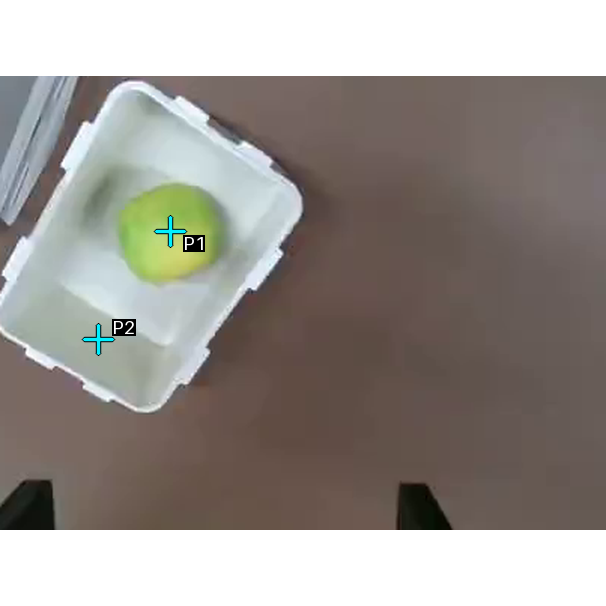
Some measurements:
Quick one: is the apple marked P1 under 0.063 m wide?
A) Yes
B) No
B
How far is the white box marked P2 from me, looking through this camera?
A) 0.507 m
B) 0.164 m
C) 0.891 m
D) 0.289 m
A
